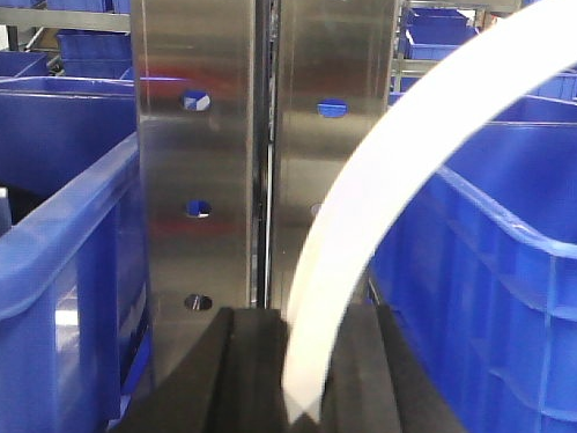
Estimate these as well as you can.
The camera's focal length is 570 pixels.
Give the depth of the pipe at (360, 160) relative to the camera. Use centimetres. Digits only. Answer: 9.2
Find the distance between the bin at (538, 277) and the camera. Use centimetres. Digits only. Answer: 25.0
If I drew a straight line from the spot at (219, 241) to the bin at (538, 277), how long would it be? Use centimetres. Digits only. Answer: 14.5
What's the depth to the spot at (46, 124)? Use centimetres. Digits only. Answer: 64.4
Measure how much further back the spot at (156, 81) is relative to the spot at (411, 183). Use centimetres. Digits only. Answer: 13.2
Could you estimate how far the spot at (87, 269) is from the camera? Use centimetres. Digits only. Answer: 25.6
Does the camera see the spot at (149, 108) from a shorter distance than the spot at (219, 241)? Answer: Yep.
Range to the spot at (568, 247)? Use centimetres. Digits only. Answer: 24.0
